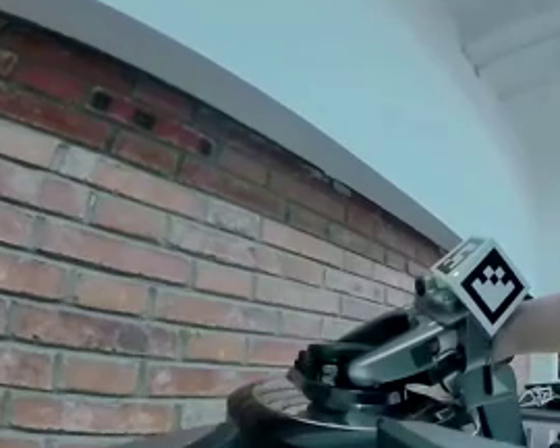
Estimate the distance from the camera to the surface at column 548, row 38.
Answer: 138.2 cm.
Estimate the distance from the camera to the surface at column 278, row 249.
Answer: 62.8 cm.
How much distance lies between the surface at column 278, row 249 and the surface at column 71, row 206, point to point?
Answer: 37.4 cm.
